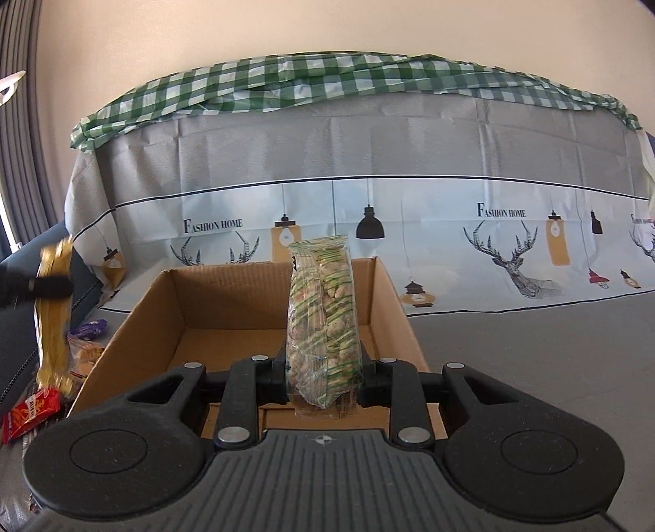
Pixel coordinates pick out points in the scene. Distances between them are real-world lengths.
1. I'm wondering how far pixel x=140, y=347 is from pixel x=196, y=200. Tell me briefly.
Close to 38.4 centimetres.
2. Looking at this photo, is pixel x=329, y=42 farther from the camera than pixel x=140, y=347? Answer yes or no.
yes
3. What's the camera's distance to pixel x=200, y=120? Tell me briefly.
Depth: 53.8 centimetres.
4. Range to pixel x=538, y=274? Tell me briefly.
53.2 centimetres or so.
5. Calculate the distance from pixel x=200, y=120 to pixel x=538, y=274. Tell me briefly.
Approximately 77.6 centimetres.
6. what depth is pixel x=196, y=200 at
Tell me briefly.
58.5 centimetres from the camera.
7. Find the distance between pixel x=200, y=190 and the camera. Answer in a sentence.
It's 58.1 centimetres away.
